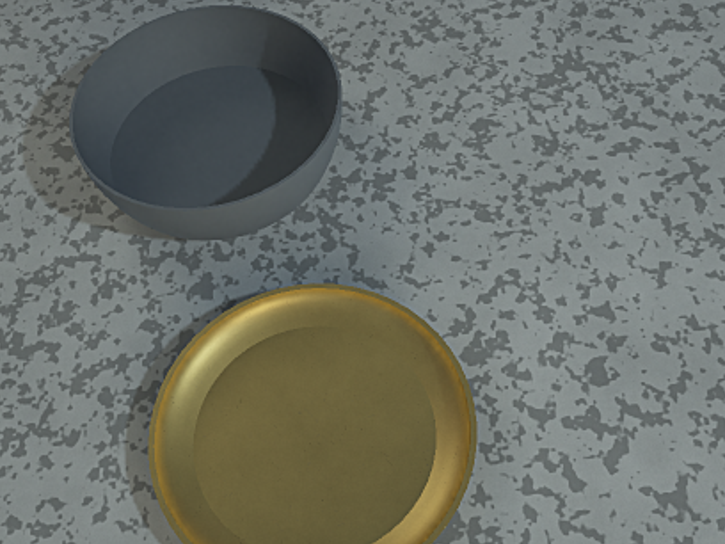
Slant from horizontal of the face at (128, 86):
73°
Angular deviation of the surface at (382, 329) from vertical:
64°
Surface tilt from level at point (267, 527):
0°
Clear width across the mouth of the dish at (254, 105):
5.5 in
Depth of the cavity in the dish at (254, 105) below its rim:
1.5 in
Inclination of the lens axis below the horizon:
58°
